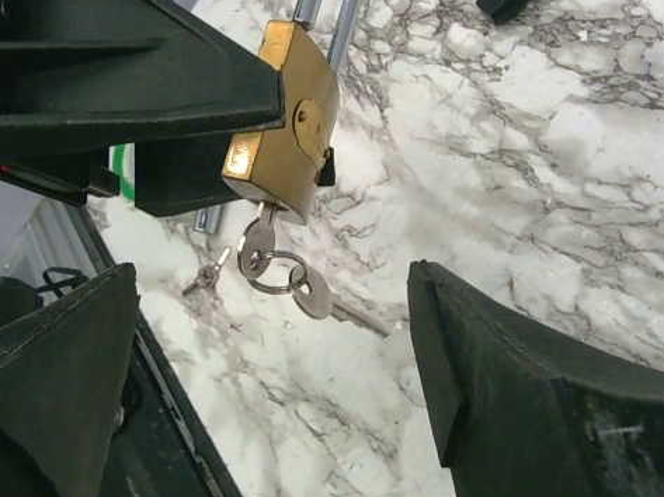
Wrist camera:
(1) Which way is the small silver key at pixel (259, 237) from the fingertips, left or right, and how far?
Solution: 0.005 m left
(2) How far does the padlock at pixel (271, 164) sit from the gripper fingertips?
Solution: around 0.030 m
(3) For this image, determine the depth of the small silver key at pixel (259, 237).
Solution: around 0.162 m
